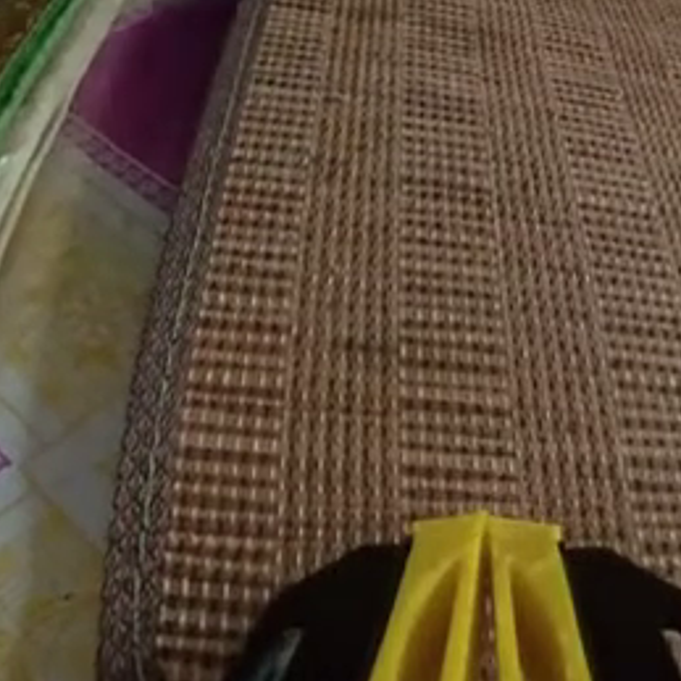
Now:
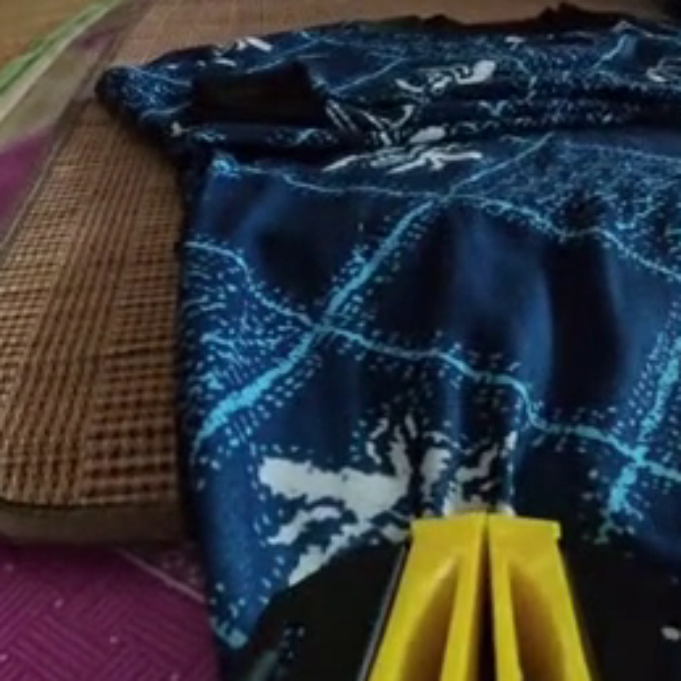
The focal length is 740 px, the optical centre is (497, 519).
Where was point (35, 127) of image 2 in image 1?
out of view
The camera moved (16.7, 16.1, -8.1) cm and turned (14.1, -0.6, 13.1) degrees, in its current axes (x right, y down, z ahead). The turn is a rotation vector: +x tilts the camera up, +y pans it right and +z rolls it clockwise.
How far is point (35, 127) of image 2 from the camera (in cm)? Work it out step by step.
Match in image 1: out of view, so can't triangulate
Depth ≈ 54.8 cm
